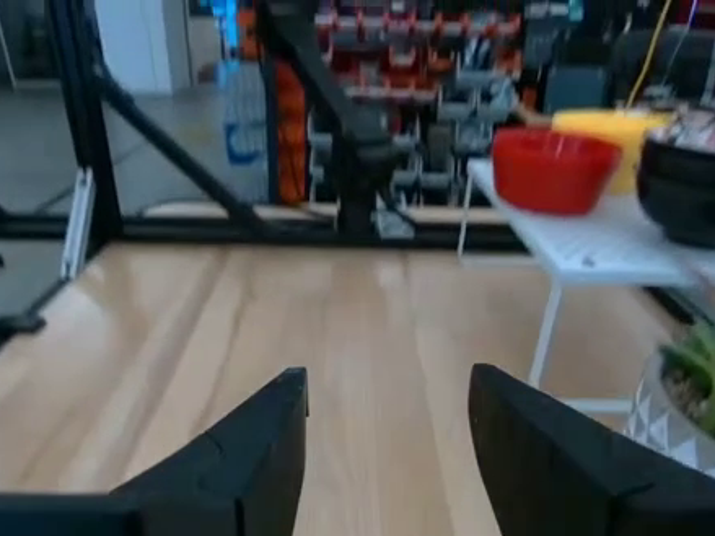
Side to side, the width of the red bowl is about 102 mm.
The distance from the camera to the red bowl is 475 mm.
